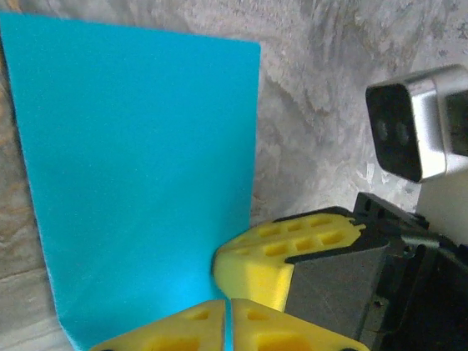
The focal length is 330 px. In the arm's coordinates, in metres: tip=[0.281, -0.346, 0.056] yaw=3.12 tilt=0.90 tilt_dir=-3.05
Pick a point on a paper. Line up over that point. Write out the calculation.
Paper: at (134, 160)
Going straight down, the gripper lands at: (140, 269)
Error right in the image: about 0.002 m
Error up in the image: about 0.040 m
Image right, in the arm's axes = (cos(yaw), sin(yaw)) = (cos(3.12), sin(3.12)) = (-1.000, 0.022)
Image up, in the arm's axes = (-sin(yaw), cos(yaw)) = (-0.022, -1.000)
Move = error right * image right + error up * image up = 0.002 * (-1.000, 0.022) + 0.040 * (-0.022, -1.000) = (-0.003, -0.040) m
New position = tip + move = (0.281, -0.346) + (-0.003, -0.040) = (0.278, -0.386) m
Length of the move = sqrt((-0.003)^2 + (-0.040)^2) = 0.040 m
Lined up before moving (within 0.02 m)? 0.040 >= 0.02, so no
